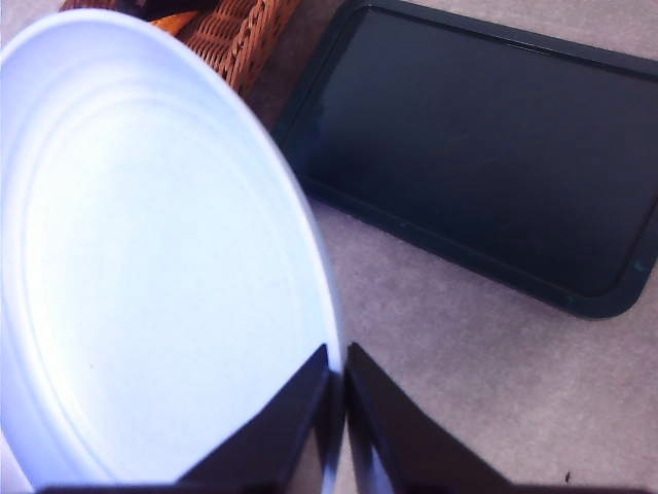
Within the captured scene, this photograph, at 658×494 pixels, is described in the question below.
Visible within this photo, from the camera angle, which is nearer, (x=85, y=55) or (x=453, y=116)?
(x=85, y=55)

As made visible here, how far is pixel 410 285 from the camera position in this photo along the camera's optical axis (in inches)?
11.98

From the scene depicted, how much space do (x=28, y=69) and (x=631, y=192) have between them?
303 mm

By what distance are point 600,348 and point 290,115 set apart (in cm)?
26.3

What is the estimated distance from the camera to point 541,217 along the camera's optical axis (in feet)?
0.939

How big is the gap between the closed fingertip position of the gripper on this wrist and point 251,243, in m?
0.048

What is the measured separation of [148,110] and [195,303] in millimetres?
66

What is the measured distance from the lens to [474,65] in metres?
0.324

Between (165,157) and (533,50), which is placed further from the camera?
(533,50)

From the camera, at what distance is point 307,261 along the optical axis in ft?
0.456

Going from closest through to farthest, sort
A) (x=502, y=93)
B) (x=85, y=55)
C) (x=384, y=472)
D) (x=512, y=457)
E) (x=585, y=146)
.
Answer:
(x=384, y=472) < (x=85, y=55) < (x=512, y=457) < (x=585, y=146) < (x=502, y=93)

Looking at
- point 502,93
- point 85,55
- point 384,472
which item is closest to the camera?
point 384,472

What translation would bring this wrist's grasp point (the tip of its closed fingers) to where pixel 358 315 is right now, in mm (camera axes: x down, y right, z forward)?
(17, 13, 187)

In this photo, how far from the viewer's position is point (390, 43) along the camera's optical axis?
350mm

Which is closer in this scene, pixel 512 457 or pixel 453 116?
pixel 512 457

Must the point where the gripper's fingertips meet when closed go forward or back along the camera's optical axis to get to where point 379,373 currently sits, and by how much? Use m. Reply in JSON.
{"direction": "back", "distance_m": 0.022}

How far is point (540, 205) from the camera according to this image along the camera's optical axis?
288 mm

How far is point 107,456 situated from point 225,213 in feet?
0.367

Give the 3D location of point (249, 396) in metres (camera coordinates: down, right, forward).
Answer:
(0.047, -0.027, 0.145)

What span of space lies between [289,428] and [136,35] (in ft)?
0.398

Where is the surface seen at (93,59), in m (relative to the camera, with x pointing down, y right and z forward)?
(-0.061, -0.080, 0.153)

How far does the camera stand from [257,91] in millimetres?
383

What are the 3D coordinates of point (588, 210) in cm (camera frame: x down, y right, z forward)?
(-2.1, 15.0, 27.8)

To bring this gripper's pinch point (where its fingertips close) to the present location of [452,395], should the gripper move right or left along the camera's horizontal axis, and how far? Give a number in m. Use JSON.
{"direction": "right", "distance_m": 0.069}

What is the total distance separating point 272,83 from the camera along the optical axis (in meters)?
0.379

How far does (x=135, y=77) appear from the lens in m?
0.150

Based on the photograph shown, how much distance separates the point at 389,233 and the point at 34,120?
0.209m
